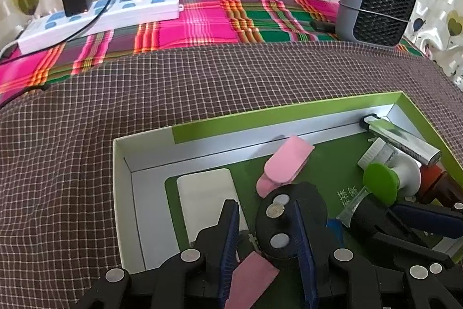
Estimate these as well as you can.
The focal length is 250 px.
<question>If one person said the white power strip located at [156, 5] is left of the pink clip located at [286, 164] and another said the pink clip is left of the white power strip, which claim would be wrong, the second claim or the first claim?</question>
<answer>the second claim</answer>
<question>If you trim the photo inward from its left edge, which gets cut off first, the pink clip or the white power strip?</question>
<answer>the white power strip</answer>
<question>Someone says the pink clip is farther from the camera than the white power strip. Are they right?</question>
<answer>no</answer>
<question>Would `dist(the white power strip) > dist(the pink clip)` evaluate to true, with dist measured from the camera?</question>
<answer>yes</answer>
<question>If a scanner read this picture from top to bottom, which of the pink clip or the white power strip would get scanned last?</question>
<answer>the pink clip</answer>
